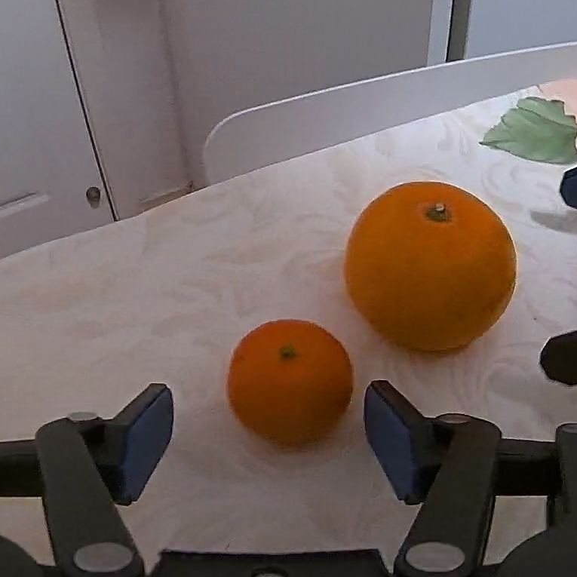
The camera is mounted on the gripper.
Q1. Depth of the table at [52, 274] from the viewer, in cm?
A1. 21.4 centimetres.

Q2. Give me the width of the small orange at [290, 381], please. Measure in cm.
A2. 3.7 centimetres.

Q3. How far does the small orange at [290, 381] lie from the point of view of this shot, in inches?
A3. 5.8 inches.

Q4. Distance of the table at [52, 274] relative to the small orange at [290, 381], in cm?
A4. 11.7 centimetres.

